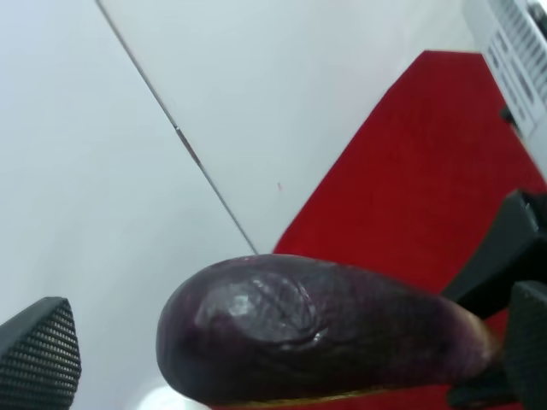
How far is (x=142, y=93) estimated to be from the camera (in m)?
0.405

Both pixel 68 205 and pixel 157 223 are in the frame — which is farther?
pixel 157 223

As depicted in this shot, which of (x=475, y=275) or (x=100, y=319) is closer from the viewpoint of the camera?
(x=475, y=275)

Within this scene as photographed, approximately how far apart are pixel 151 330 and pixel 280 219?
0.586ft

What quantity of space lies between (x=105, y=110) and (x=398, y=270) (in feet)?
0.940

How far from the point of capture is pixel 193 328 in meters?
0.113

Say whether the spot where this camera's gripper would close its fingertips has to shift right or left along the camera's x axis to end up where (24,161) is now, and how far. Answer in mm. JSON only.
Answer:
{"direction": "left", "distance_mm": 173}

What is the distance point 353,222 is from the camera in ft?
1.769

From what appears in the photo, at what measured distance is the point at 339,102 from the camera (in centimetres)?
59.7

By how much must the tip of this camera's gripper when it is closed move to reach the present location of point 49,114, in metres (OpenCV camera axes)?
(-0.157, -0.090, 0.236)

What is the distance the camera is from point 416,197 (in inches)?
20.66

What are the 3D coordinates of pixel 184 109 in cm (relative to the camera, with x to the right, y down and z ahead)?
(-7.7, -8.1, 43.8)

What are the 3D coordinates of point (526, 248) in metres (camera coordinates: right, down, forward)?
(0.077, 0.013, 0.161)

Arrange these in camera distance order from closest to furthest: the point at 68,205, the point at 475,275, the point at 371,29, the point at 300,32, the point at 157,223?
the point at 475,275, the point at 68,205, the point at 157,223, the point at 300,32, the point at 371,29

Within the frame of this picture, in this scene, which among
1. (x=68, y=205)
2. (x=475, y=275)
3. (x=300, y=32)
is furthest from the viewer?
(x=300, y=32)

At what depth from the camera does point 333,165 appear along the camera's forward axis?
61.2 cm

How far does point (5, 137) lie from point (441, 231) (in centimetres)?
36.6

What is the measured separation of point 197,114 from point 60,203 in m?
0.134

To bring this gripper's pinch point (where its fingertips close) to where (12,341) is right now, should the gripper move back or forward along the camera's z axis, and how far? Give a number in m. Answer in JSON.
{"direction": "back", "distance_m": 0.025}

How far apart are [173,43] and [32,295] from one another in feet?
0.724

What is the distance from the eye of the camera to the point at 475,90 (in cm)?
59.2

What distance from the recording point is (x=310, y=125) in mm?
570

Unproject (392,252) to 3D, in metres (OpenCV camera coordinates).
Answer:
(0.110, 0.044, 0.494)

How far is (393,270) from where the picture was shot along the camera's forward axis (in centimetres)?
48.2

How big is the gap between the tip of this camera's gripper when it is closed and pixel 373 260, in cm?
38.9

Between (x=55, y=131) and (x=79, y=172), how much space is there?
36 millimetres

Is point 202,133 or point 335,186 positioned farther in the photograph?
point 335,186
